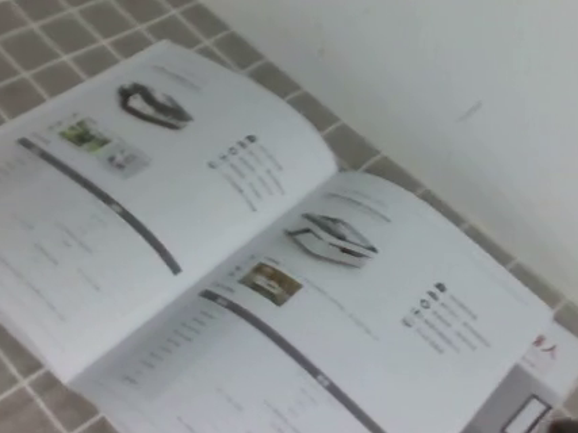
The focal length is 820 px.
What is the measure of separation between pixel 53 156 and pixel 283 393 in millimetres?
257

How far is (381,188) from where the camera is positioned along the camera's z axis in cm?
65.9

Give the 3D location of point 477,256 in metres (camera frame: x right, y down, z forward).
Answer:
(0.143, 0.031, 0.627)

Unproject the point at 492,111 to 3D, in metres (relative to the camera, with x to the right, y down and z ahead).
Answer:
(0.146, -0.075, 0.601)

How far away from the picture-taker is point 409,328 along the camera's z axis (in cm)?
57.2

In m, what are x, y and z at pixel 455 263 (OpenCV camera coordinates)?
(0.125, 0.035, 0.618)

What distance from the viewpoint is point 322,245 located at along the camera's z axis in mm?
605

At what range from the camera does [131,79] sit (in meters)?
0.708

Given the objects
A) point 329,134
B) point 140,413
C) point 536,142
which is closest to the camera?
point 140,413

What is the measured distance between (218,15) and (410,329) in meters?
0.370

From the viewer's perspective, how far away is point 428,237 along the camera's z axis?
24.66 inches

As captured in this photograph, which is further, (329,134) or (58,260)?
(329,134)

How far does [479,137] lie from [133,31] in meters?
0.328

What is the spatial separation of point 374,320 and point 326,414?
0.084 metres

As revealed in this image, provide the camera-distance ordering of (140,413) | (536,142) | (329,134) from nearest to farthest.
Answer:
1. (140,413)
2. (536,142)
3. (329,134)

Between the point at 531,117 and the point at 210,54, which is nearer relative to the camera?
the point at 531,117

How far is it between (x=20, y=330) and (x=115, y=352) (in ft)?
0.202

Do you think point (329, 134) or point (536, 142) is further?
point (329, 134)

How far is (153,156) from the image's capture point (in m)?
0.628

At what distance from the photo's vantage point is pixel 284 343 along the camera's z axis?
0.541 m

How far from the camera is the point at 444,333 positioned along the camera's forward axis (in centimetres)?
57.8

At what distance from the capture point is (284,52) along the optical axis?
2.406ft

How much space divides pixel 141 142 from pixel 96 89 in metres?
0.087
